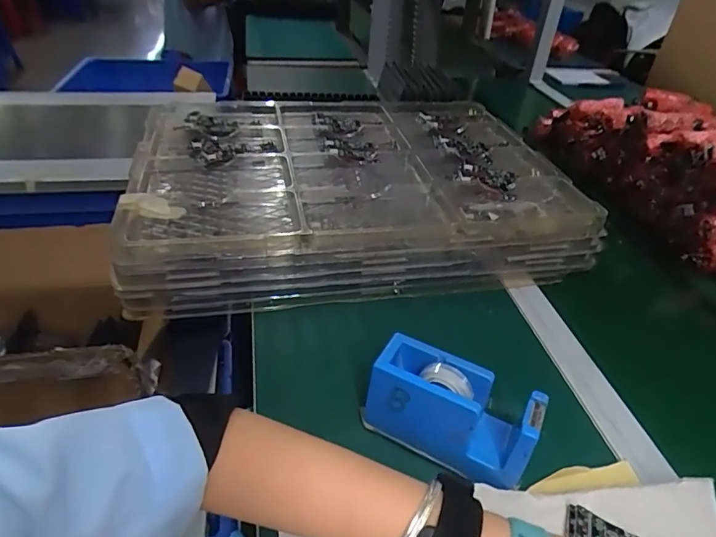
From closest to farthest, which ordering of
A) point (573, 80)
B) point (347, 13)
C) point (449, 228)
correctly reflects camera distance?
point (449, 228) → point (573, 80) → point (347, 13)

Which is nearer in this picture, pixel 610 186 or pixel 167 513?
pixel 167 513

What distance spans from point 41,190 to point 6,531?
69.1 centimetres

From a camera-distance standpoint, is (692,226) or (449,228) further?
(692,226)

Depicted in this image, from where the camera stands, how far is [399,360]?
38.2 centimetres

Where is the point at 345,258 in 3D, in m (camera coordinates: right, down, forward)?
(-0.014, -0.011, 0.511)

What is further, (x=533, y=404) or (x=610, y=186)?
(x=610, y=186)

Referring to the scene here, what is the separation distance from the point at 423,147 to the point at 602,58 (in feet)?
4.76

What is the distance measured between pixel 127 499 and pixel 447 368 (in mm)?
233

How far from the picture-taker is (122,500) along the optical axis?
22.1 cm

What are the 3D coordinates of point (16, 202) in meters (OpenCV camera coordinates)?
(-0.539, -0.103, 0.753)

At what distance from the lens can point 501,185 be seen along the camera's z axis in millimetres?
628

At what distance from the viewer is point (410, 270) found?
1.758 feet

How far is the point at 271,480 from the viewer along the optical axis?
257mm

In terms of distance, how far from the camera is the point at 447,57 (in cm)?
141.7

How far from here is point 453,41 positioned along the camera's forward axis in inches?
54.39

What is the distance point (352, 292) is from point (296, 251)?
0.08 metres

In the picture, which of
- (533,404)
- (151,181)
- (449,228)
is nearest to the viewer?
(533,404)

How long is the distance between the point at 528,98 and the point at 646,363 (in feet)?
3.08

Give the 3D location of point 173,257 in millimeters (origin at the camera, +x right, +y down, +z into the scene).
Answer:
(-182, -11, 470)

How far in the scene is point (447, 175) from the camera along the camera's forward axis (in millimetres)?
648

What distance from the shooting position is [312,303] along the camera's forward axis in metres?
0.53

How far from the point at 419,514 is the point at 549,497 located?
17.6 centimetres
